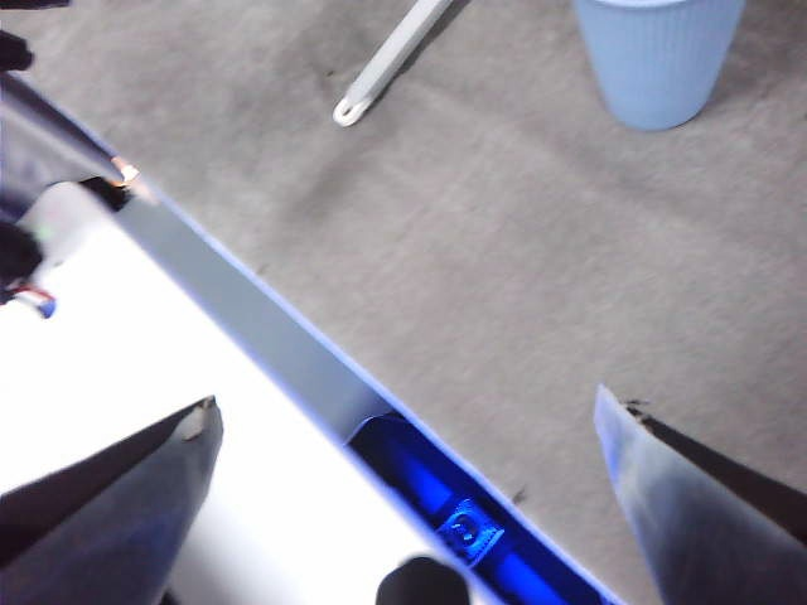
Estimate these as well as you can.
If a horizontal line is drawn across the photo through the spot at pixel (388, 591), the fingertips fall above it.
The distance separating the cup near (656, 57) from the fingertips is 8.3 in.
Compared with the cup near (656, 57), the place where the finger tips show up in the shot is lower.
